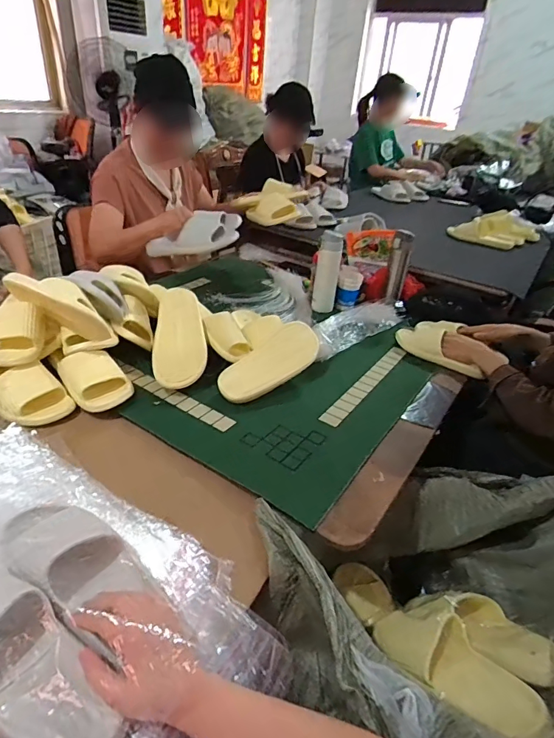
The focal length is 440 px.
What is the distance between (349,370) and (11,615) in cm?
75.4

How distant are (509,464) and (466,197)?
1.732m

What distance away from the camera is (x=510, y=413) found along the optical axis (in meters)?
0.952

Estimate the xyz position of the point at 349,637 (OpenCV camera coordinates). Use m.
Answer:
(0.089, 0.328, 0.538)

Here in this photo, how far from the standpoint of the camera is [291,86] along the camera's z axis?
182.2cm

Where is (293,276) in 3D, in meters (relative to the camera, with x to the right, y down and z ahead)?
(0.056, -0.317, 1.499)

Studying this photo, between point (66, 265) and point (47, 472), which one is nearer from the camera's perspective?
point (47, 472)

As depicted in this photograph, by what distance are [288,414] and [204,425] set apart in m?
0.162

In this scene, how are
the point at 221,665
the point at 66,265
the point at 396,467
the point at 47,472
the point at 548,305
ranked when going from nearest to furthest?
1. the point at 221,665
2. the point at 47,472
3. the point at 396,467
4. the point at 66,265
5. the point at 548,305

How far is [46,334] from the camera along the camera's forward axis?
0.880m

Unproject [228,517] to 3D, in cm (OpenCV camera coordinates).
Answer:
(-7.3, 22.5, 66.3)

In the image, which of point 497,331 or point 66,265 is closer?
point 497,331

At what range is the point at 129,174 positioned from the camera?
1.318 metres

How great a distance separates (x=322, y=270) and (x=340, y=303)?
0.412ft

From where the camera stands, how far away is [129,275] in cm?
101.1

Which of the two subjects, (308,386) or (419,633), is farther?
(308,386)

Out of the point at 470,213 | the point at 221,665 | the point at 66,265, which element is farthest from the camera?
the point at 470,213

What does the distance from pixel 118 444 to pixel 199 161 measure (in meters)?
1.825

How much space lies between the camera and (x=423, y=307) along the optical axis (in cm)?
130.0

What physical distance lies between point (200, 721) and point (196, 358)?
0.610 m

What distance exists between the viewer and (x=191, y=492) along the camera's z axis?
0.687m

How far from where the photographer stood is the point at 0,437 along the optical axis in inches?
26.13

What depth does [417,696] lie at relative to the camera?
0.492 m
